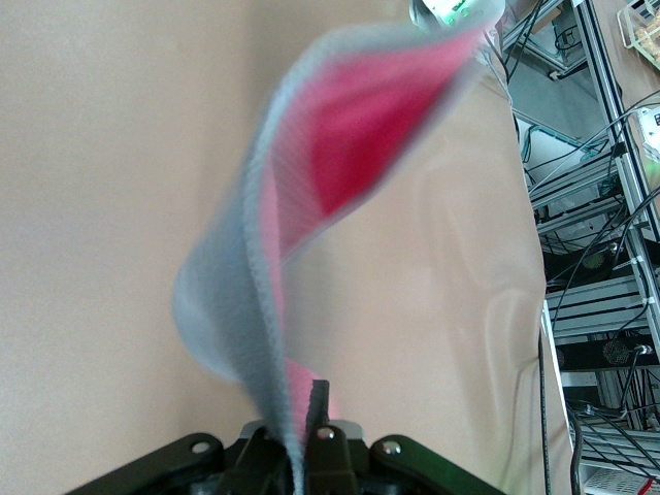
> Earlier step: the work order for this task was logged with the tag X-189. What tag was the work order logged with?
X-189
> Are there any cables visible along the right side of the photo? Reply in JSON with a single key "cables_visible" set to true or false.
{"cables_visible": true}
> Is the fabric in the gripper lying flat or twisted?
It is twisted and curled, not lying flat.
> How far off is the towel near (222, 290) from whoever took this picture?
Around 14.9 centimeters.
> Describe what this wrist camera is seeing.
A black gripper at the bottom of the view has hold of a soft cloth that is grey on one side and pink on the other. Behind it is a beige, slightly wrinkled covering. On the right there is a metal frame with many dark cables.
